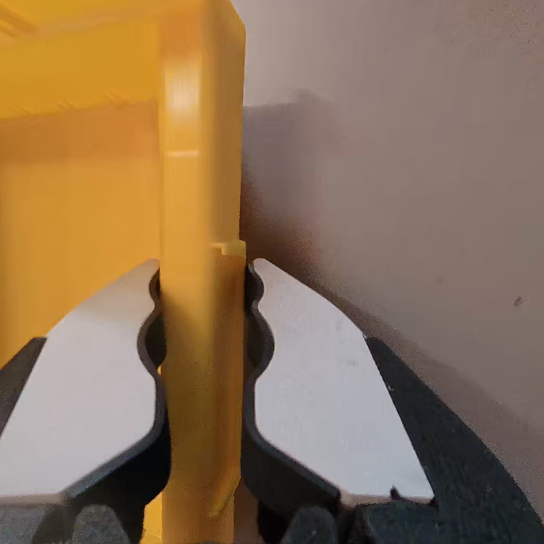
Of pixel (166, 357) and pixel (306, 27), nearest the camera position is pixel (166, 357).
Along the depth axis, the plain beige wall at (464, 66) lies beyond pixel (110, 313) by 4.4 cm.
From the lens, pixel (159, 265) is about 10.9 cm away.
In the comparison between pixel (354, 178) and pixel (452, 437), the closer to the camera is pixel (452, 437).
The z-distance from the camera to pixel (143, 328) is 9.3 cm.
